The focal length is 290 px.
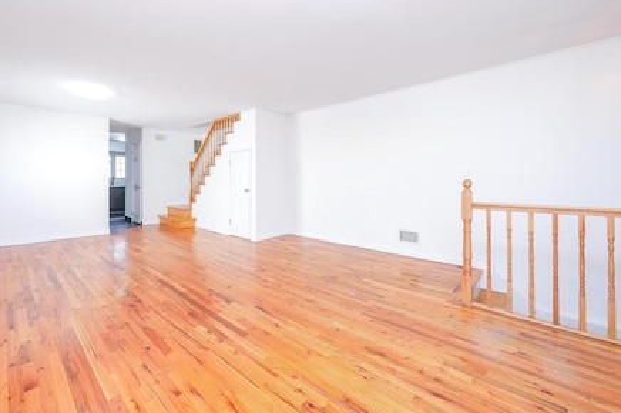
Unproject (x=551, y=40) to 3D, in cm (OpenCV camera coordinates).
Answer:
(238, -167, 291)

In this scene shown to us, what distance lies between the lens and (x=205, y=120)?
6.31m

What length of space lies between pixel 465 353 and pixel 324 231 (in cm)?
365

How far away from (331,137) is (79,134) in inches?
197

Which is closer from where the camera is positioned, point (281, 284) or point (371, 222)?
point (281, 284)

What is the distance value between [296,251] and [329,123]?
2.43 m

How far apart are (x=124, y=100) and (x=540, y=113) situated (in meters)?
5.80

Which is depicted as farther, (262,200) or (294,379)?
(262,200)

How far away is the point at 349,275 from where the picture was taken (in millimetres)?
3714

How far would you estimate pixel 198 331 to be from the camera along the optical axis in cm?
235

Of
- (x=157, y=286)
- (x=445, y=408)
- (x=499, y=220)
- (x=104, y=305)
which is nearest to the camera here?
(x=445, y=408)

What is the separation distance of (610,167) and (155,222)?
8.20 metres

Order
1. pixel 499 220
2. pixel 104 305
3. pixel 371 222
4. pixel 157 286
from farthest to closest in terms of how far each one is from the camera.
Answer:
pixel 371 222 > pixel 499 220 > pixel 157 286 > pixel 104 305

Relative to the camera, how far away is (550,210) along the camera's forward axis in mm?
2497

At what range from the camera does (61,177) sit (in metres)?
5.44

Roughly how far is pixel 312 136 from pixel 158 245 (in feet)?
11.4

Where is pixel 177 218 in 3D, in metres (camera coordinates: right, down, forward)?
(-3.14, 0.23, 6.78)

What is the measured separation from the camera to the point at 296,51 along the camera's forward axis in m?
2.97

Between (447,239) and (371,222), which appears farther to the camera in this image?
(371,222)

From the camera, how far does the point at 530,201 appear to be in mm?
3537

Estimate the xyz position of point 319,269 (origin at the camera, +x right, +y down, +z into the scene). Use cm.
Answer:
(10, 79, 394)

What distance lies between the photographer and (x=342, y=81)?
4001 mm

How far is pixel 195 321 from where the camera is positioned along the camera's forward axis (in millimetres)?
2500
